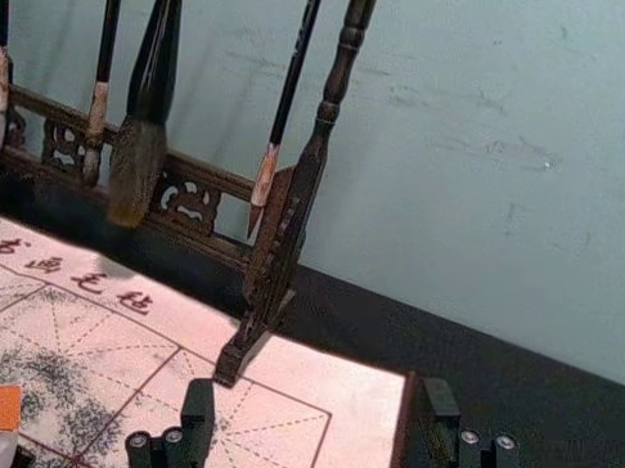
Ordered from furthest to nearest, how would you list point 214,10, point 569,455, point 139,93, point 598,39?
1. point 214,10
2. point 598,39
3. point 569,455
4. point 139,93

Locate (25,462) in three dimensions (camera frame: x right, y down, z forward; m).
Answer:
(-0.103, 0.082, 0.176)

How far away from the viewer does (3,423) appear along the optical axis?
168mm

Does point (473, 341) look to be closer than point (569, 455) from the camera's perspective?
No

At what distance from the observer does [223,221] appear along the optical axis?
464 millimetres

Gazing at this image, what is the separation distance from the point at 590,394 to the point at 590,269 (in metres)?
0.098

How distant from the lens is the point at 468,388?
359 mm

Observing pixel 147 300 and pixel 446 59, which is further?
pixel 446 59

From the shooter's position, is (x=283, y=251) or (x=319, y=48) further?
(x=319, y=48)

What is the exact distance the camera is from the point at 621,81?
36.1cm

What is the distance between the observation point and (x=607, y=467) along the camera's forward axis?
0.329m

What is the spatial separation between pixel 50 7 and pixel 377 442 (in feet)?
1.464

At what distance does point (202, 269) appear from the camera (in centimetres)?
39.8

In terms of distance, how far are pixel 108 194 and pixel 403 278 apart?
0.832 ft

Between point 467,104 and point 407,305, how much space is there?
0.174m

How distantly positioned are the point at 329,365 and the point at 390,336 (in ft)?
0.242

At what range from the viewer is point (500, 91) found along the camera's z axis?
1.250ft

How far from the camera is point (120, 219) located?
0.314 metres

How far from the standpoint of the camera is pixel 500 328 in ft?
1.445

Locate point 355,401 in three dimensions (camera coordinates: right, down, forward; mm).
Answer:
(26, 104, 314)

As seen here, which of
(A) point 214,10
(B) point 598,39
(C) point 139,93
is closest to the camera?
(C) point 139,93

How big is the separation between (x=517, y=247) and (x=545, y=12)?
17.6cm

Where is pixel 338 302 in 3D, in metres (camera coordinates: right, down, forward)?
(0.021, 0.056, 0.417)
